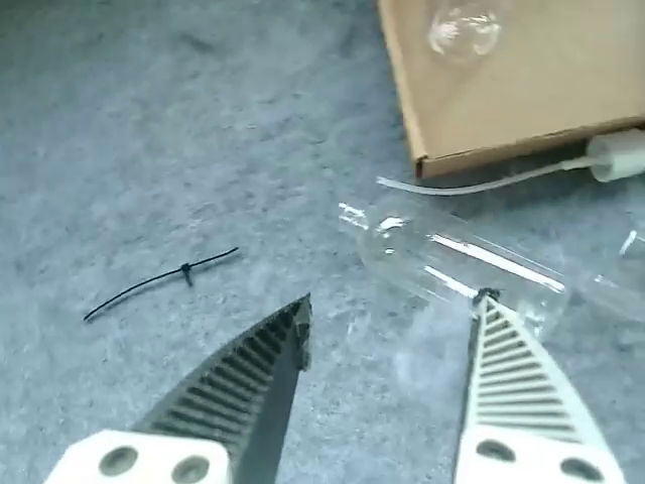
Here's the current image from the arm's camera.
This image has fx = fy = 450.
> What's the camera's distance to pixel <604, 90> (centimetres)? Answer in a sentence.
From where the picture was taken, pixel <604, 90> is about 22.5 centimetres away.
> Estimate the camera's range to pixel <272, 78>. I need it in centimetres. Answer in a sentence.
The camera is separated from pixel <272, 78> by 26.6 centimetres.
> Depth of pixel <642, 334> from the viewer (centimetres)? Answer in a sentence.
The depth of pixel <642, 334> is 21.5 centimetres.
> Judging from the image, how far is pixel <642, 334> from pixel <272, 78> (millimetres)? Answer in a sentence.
The distance separating pixel <642, 334> and pixel <272, 78> is roughly 233 millimetres.
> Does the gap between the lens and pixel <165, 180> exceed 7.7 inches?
Yes
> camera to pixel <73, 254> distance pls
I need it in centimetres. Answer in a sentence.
The camera sees pixel <73, 254> at a depth of 28.8 centimetres.
